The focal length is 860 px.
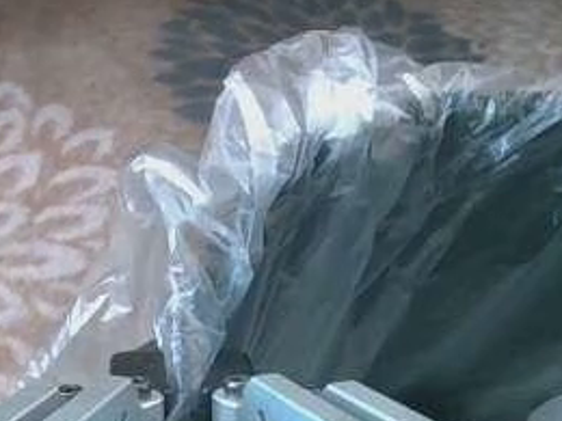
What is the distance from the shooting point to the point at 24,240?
2.015 ft

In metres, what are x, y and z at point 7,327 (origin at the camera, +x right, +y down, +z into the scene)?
(-0.183, 0.079, 0.558)

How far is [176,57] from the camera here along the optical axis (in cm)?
82.6

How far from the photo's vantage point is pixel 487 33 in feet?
3.275

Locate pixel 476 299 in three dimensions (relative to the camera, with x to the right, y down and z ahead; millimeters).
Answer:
(57, 26, 269)

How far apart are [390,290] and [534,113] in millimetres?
65

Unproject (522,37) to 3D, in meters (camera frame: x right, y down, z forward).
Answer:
(0.266, -0.195, 1.007)

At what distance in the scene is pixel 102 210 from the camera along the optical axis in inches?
25.77

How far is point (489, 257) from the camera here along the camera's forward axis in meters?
0.267

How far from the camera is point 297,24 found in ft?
3.018

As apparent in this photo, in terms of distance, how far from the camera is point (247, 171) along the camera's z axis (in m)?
0.216

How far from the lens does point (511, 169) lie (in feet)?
0.851

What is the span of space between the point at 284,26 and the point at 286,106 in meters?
0.701

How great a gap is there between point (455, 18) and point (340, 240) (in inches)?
32.40

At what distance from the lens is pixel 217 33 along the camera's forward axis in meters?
0.874

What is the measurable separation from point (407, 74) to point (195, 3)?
69.7 centimetres
